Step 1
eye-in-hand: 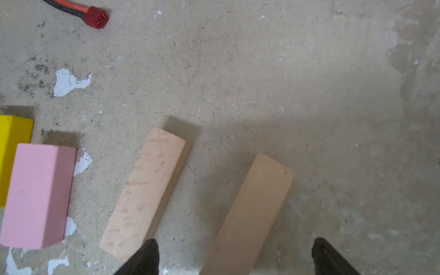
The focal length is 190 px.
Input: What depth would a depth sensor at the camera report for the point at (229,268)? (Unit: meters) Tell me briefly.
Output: Its depth is about 0.109 meters.
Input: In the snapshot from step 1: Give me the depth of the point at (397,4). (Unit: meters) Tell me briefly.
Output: The depth is 0.128 meters.
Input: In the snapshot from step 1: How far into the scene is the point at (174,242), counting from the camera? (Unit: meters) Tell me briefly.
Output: Maybe 0.130 meters.
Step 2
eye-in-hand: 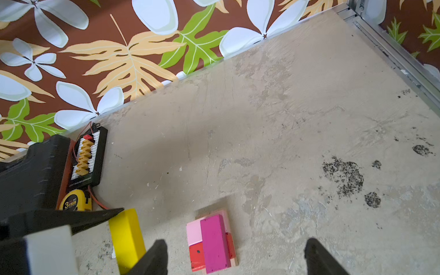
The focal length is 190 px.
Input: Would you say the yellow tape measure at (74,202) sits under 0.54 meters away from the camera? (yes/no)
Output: yes
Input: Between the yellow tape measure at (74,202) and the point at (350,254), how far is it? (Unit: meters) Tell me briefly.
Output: They're about 0.473 meters apart.
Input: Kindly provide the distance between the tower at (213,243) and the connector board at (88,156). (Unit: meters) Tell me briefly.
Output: My estimate is 0.372 meters.
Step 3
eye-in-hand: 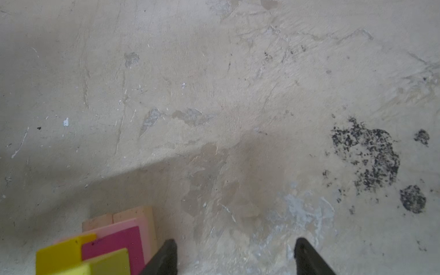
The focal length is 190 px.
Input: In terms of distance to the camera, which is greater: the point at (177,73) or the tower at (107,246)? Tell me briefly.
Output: Probably the point at (177,73).
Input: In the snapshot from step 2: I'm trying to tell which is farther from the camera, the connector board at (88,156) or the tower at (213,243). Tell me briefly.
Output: The connector board lies farther out.
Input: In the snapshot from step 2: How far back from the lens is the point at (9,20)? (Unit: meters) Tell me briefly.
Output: 0.389 meters or so.
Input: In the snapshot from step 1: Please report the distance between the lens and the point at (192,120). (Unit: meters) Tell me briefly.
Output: Maybe 0.138 meters.
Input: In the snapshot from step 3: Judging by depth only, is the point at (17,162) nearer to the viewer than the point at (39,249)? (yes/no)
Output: no
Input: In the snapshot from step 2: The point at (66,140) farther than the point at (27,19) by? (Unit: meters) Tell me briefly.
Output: 0.094 meters, approximately.
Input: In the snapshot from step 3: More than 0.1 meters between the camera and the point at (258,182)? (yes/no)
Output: yes
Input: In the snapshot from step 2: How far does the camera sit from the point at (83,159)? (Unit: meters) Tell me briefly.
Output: Looks like 0.455 meters.
